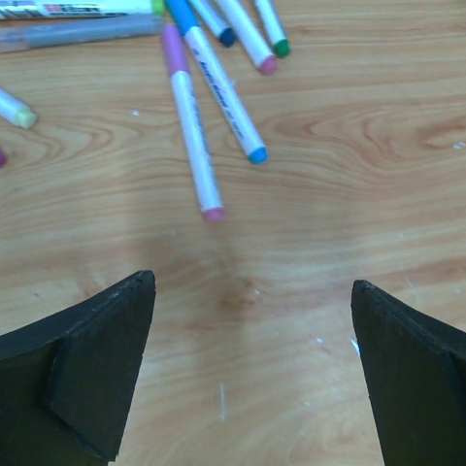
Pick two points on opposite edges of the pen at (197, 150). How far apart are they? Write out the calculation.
Real span ≈ 12.5 cm
Edges: (167, 25), (214, 220)
Span in the image = √((214 − 167)² + (220 − 25)²) = 201 px
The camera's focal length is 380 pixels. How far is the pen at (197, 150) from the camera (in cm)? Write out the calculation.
Distance from the camera = focal length × real span ÷ span in the image = 380 × 12.5 ÷ 201 = 23.6 cm
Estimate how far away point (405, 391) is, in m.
0.094
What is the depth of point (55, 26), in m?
0.220
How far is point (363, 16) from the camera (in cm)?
26.3
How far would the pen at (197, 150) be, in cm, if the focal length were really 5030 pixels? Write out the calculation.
Distance from the camera = focal length × real span ÷ span in the image = 5030 × 12.5 ÷ 201 = 312.8 cm
